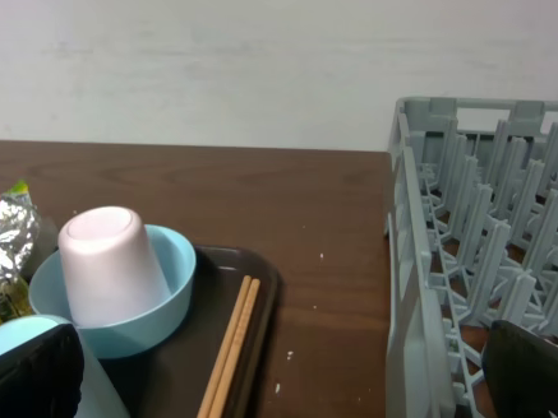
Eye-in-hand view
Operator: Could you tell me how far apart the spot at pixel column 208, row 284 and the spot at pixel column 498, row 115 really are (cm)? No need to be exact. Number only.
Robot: 39
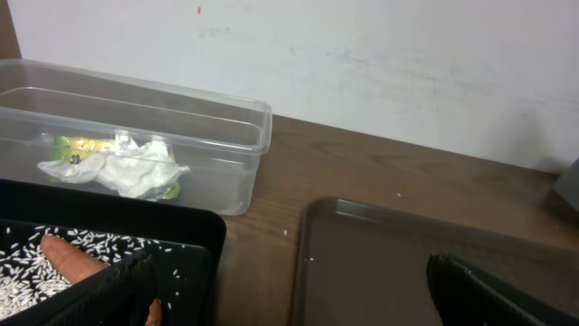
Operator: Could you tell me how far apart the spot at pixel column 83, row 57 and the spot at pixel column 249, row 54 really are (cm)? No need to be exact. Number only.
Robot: 34
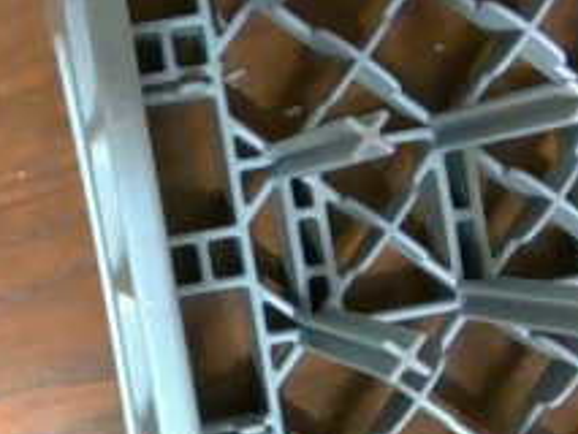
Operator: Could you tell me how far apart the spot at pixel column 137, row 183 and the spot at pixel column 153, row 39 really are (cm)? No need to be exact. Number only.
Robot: 10
